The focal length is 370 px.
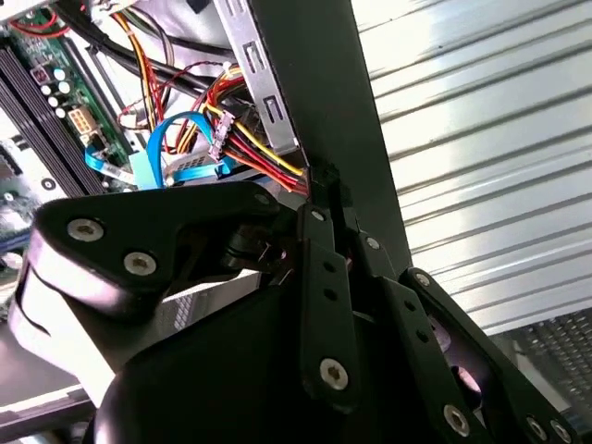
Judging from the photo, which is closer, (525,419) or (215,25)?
(525,419)

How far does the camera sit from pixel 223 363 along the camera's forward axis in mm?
66

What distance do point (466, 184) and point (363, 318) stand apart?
0.328 m

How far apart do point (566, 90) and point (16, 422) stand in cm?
51.4

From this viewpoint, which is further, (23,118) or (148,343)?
(23,118)

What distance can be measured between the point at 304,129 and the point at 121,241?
0.341ft

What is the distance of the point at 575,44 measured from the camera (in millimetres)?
310

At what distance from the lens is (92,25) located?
0.230 metres

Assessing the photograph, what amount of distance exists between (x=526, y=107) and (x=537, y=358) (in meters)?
0.443

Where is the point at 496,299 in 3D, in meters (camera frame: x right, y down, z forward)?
(0.252, 0.099, 0.455)

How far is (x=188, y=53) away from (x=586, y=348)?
2.177 feet

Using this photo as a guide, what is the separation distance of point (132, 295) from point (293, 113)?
111 millimetres

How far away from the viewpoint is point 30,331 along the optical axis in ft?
0.257

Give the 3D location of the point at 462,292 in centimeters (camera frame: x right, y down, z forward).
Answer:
(20.5, 8.9, 44.7)

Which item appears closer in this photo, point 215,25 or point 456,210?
point 215,25

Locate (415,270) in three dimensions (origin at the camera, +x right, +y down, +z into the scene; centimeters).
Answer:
(4.1, 1.7, 12.3)

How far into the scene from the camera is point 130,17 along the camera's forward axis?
10.25 inches

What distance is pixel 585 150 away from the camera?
1.185 ft

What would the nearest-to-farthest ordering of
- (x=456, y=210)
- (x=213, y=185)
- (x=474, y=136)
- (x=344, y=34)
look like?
(x=213, y=185), (x=344, y=34), (x=474, y=136), (x=456, y=210)

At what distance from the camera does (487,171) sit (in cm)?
36.8

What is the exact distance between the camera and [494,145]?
1.161 ft

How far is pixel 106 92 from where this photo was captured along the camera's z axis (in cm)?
30.0

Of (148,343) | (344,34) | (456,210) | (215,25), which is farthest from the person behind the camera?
(456,210)
